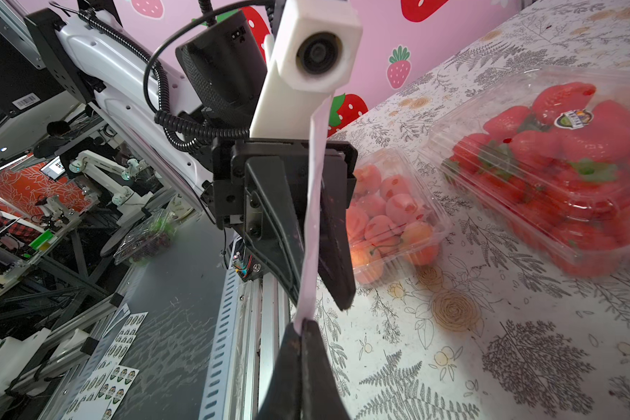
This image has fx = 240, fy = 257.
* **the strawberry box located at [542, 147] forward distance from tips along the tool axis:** 16 centimeters
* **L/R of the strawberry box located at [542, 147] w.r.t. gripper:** Right
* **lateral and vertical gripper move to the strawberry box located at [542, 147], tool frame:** 22 centimeters to the right and 3 centimeters up
